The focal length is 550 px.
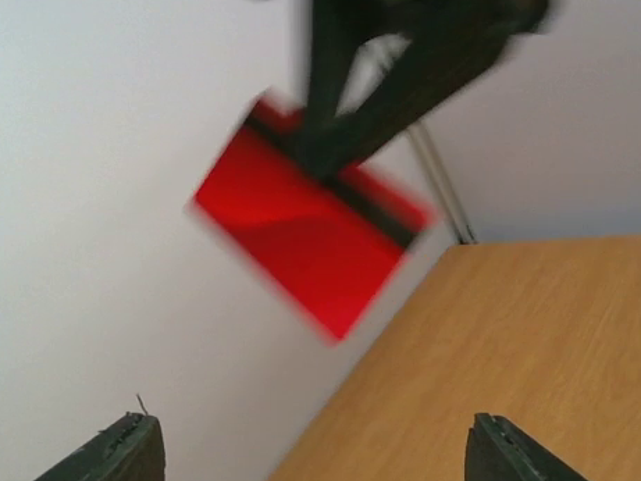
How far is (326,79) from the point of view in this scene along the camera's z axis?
0.190m

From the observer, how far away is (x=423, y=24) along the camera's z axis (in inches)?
6.33

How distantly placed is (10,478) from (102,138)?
34.7 centimetres

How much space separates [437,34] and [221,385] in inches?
22.28

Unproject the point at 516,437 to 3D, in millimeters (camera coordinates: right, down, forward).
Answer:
(30, 30, 83)

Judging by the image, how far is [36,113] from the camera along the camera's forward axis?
0.532 metres

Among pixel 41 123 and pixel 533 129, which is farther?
pixel 533 129

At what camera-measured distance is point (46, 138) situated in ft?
1.761

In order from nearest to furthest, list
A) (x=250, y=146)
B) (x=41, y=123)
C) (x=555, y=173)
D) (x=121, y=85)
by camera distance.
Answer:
1. (x=250, y=146)
2. (x=41, y=123)
3. (x=121, y=85)
4. (x=555, y=173)

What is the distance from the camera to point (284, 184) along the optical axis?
0.628 feet

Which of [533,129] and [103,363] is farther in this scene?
[533,129]

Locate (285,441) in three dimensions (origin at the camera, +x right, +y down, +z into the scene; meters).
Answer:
(-0.046, 0.264, 0.706)

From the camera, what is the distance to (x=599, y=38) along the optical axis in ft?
2.157

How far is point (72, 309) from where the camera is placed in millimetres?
545

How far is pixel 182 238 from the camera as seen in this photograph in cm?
63.0

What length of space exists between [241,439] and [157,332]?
0.176 metres

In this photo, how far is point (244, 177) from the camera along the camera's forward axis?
0.199m

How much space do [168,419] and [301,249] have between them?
489mm

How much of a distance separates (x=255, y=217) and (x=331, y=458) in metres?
0.539

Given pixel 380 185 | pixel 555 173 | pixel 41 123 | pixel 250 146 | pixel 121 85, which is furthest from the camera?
pixel 555 173

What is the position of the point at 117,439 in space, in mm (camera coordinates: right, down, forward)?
(-31, 30, 81)

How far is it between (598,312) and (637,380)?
0.121 meters

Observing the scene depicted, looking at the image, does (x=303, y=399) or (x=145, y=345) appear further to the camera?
(x=303, y=399)
